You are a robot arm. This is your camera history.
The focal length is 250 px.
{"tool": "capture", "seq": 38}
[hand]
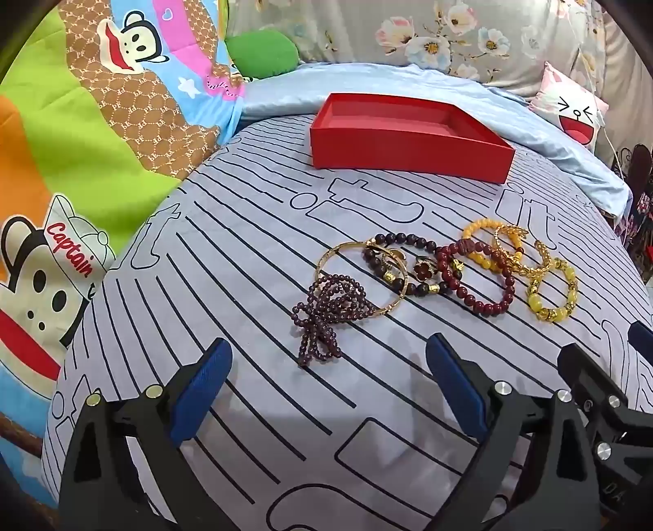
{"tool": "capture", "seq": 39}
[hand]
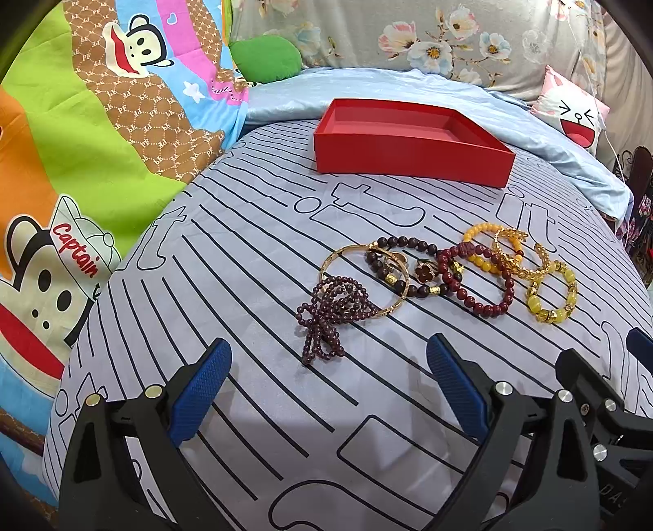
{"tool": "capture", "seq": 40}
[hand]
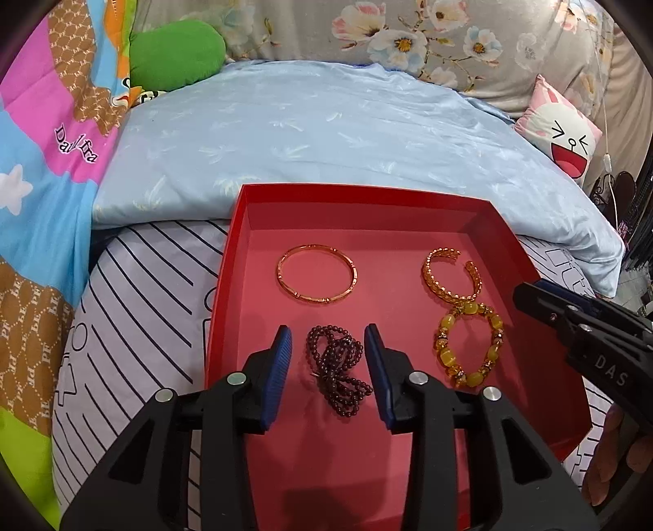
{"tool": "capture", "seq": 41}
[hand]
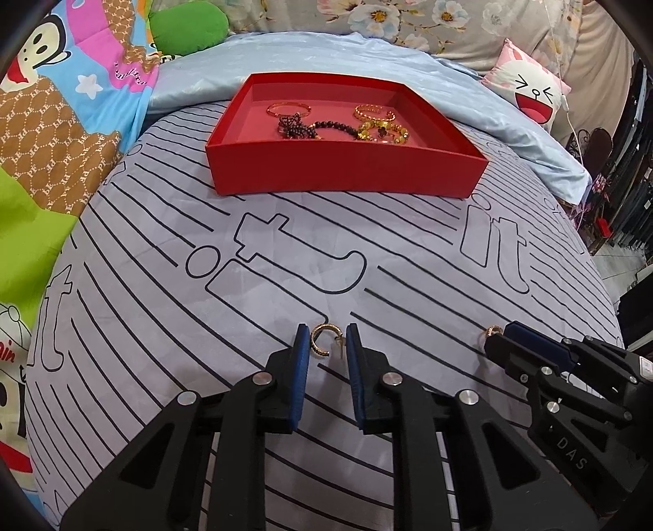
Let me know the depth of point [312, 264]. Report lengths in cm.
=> 16.1 centimeters
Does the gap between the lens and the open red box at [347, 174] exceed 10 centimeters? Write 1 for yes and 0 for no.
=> 1
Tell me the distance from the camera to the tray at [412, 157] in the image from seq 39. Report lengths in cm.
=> 24.4 centimeters
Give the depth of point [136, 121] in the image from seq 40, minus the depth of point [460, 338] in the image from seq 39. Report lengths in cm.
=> 17.1 centimeters
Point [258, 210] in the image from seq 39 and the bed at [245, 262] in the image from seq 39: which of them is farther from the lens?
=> point [258, 210] in the image from seq 39
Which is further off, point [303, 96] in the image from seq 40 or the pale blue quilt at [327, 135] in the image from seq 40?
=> point [303, 96] in the image from seq 40
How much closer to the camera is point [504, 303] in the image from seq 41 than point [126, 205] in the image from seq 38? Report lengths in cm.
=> 7.8 centimeters
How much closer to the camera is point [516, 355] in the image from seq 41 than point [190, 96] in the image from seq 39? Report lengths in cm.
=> 25.0 centimeters
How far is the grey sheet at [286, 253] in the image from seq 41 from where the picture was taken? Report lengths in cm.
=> 16.4 centimeters
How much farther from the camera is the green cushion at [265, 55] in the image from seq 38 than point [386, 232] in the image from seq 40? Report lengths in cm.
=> 49.8 centimeters
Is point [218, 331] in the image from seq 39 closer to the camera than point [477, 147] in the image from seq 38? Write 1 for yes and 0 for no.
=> 1
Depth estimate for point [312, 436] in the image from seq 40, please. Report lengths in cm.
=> 12.0 centimeters
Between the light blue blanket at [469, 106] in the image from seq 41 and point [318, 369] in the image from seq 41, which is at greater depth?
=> the light blue blanket at [469, 106] in the image from seq 41
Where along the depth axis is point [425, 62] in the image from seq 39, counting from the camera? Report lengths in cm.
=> 82.5 centimeters
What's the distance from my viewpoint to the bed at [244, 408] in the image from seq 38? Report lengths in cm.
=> 11.0 centimeters
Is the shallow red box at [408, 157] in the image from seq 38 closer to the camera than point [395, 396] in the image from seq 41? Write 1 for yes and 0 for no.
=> 0
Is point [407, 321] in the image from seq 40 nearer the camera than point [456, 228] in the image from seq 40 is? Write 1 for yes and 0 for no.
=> 1
